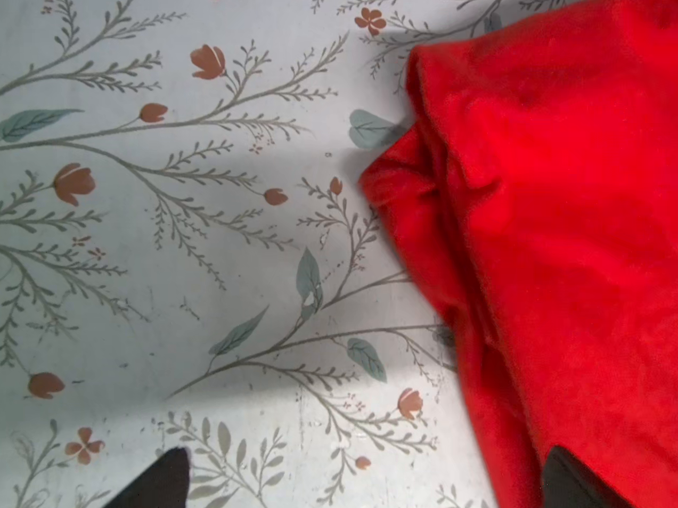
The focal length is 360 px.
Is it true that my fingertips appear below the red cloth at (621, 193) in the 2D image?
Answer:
yes
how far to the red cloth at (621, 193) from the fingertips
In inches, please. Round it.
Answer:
6 inches
